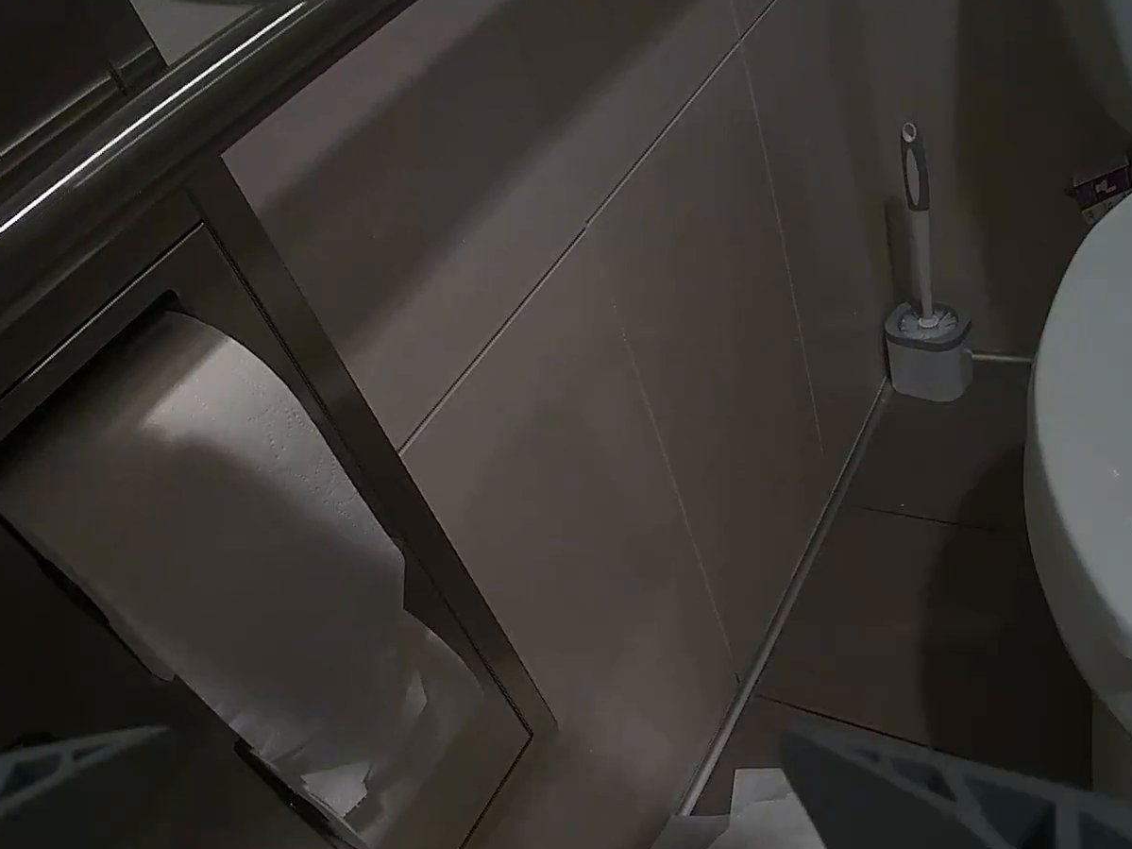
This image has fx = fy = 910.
Q: Which of the image's two halves, left or right, should you print if you want the toilet paper roll in the print?
A: left
Q: Suppose the picture is rotated 270 degrees clockwise. Is the toilet paper roll then in the top or bottom half?
A: bottom
